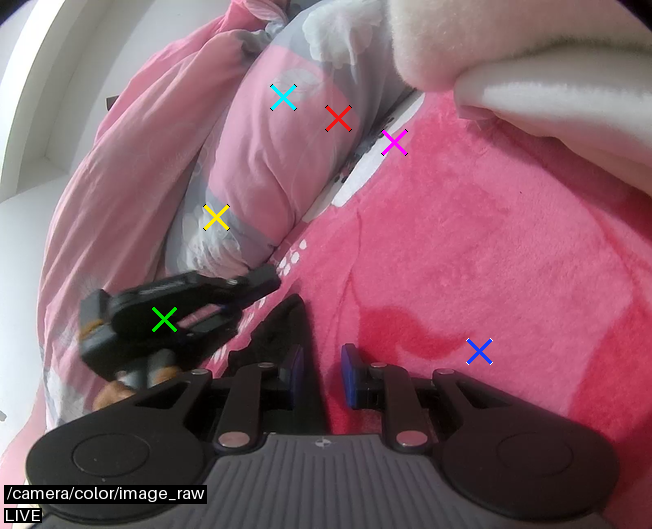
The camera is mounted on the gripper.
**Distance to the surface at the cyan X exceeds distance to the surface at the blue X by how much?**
about 20.1 cm

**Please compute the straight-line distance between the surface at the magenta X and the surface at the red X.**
about 8.1 cm

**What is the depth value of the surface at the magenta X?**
about 27.4 cm

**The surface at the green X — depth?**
about 19.9 cm

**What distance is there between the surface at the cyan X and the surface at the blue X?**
about 31.9 cm

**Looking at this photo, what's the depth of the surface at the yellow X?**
about 34.7 cm

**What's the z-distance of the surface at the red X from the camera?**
about 31.3 cm

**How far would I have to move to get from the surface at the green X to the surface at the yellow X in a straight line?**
about 18.1 cm

